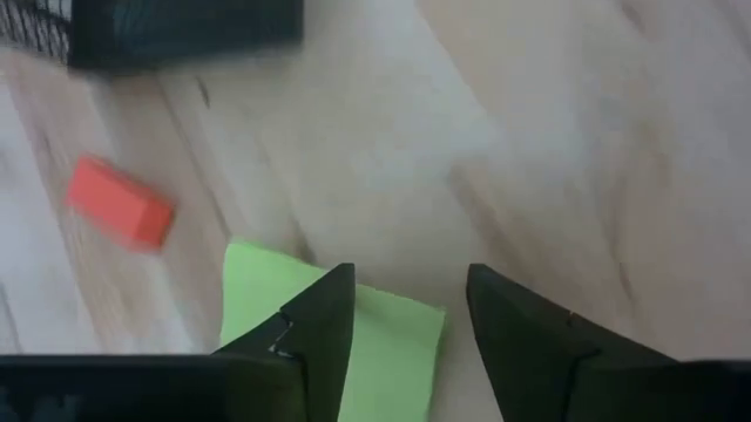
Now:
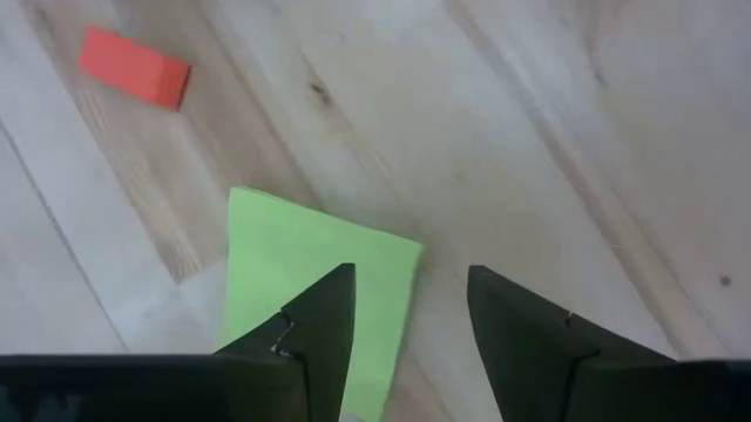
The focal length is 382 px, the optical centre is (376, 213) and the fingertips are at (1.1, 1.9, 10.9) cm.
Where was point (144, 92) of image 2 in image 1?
[128, 229]
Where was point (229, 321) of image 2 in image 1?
out of view
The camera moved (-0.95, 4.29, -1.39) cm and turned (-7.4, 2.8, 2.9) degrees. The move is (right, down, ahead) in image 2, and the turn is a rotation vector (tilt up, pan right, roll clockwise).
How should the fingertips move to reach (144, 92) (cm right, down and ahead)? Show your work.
In image 1: (128, 229)
Lens distortion: small
Without the rotation = (128, 229) rotated by (7.4, -2.8, -2.9) degrees = (100, 193)
Disparity in y = 193 − 92 = 101 px
Pixels from centre = 193 − 213 = -20 px
Depth = (focal length × move down − pixels from centre × move ahead) ÷ disparity = (382 × 4.29 − (-20) × (-1.39)) ÷ 101 = (1638.78 − 27.8) ÷ 101 = 1610.98 ÷ 101 = 16.0 cm
Right of the camera ≈ -9.9 cm
Down from the camera ≈ -5.1 cm
From the fingertips = (right, down, depth) − fingertips = (-9.9, -5.1, 16.0) − (1.1, 1.9, 10.9) = (-11.0, -7.0, 5.1) cm
Is that point where the fingertips would close? no
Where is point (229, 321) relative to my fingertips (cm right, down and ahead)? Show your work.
In image 1: out of view, so can't triangulate
Estimated depth ≈ 16.1 cm
Right of the camera = (x − centre x) × depth ÷ focal length = (229 − 376) × 16.1 ÷ 382 = -6.2 cm
Down from the camera = (y − centre y) × depth ÷ focal length = (321 − 213) × 16.1 ÷ 382 = 4.6 cm
From the fingertips = (right, down, depth) − fingertips = (-6.2, 4.6, 16.1) − (1.1, 1.9, 10.9) = (-7.3, 2.7, 5.2) cm
Is that point where the fingertips would close? no
